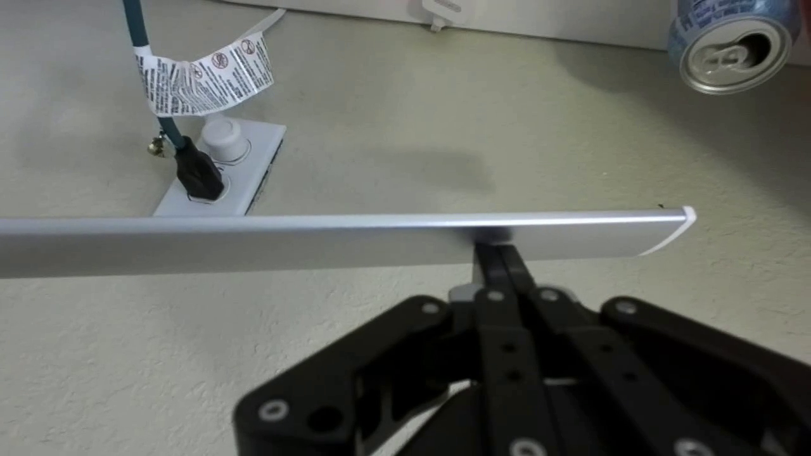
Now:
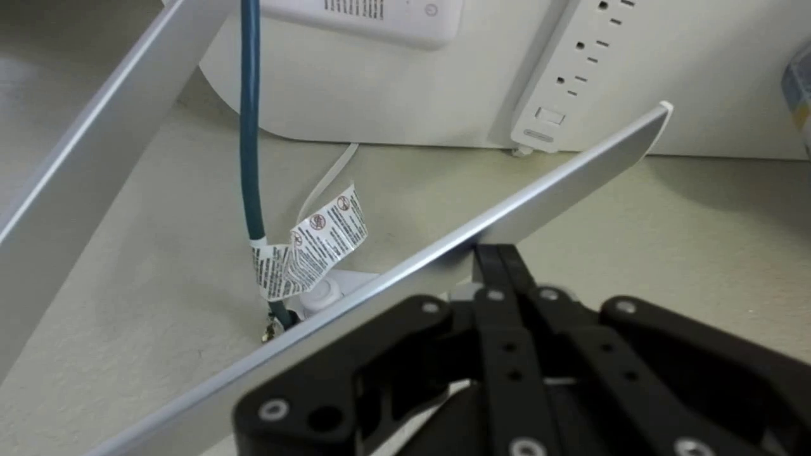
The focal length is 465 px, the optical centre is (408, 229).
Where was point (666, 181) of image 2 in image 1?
[564, 64]
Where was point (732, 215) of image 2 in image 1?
[613, 97]
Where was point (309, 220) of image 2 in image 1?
[211, 58]
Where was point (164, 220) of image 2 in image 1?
[84, 66]
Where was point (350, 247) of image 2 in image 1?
[253, 90]
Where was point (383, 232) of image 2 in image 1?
[296, 91]
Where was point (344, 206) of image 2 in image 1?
[249, 50]
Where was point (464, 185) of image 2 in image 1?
[380, 55]
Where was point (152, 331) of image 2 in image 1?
[64, 162]
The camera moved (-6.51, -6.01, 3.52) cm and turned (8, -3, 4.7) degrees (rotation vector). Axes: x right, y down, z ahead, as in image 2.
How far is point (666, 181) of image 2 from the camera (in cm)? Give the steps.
In image 1: (564, 64)
Lens distortion: small
Corrected for the turn = (564, 64) rotated by (-8, 3, -4.7) degrees = (573, 119)
Shift in x = 573 − 666 = -93 px
Pixels from centre = 573 − 408 = 165 px
Depth = (focal length × move right − pixels from centre × move ahead) / shift = (465 × (-6.51) − 165 × 3.52) / (-93) = (-3027.15 − 580.8) / (-93) = -3607.95 / (-93) = 38.8 cm
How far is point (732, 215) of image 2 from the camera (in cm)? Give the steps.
In image 1: (613, 97)
Lens distortion: small
Corrected for the turn = (613, 97) rotated by (-8, 3, -4.7) degrees = (627, 146)
Shift in x = 627 − 732 = -105 px
Pixels from centre = 627 − 408 = 219 px
Depth = (focal length × move right − pixels from centre × move ahead) / shift = (465 × (-6.51) − 219 × 3.52) / (-105) = (-3027.15 − 770.88) / (-105) = -3798.03 / (-105) = 36.2 cm
